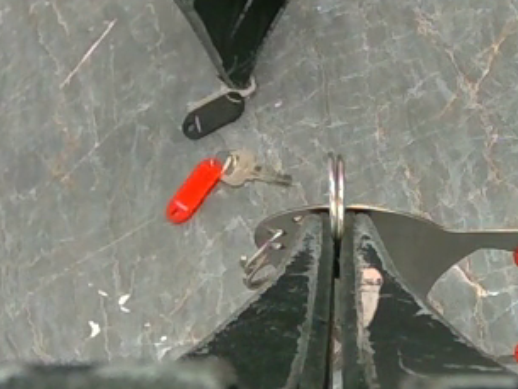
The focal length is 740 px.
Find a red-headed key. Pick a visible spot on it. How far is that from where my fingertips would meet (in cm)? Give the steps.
Where the fingertips would meet: at (338, 232), depth ≈ 14.9 cm
Red-headed key: at (202, 179), depth ≈ 47.7 cm
Forward = object depth - fingertip depth = 47.7 - 14.9 = 32.8 cm
Right of the fingertips ≈ -9.2 cm
Down from the fingertips ≈ 0.7 cm
Total distance = √(forward² + right² + down²) = √(32.8² + (-9.2)² + 0.7²) = 34.1 cm
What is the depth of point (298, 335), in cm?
8.7
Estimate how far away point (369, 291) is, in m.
0.103
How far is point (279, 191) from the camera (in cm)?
45.6
